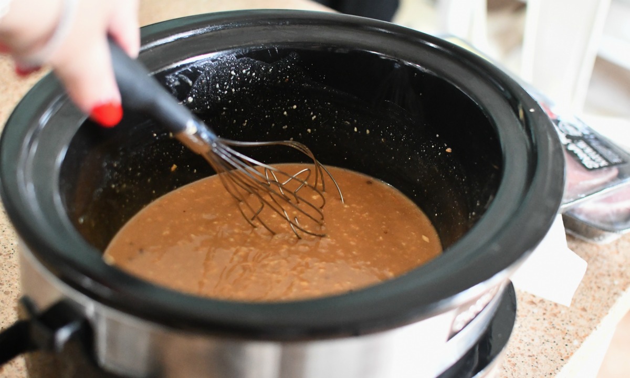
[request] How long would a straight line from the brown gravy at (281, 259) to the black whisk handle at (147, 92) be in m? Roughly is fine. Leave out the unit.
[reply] 0.16
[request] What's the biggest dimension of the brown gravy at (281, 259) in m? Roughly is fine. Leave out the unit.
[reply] 0.22
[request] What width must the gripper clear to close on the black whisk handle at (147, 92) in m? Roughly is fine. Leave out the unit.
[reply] 0.02
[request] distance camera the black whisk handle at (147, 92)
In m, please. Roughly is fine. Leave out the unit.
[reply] 0.50
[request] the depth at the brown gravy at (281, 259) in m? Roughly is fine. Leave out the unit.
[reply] 0.61
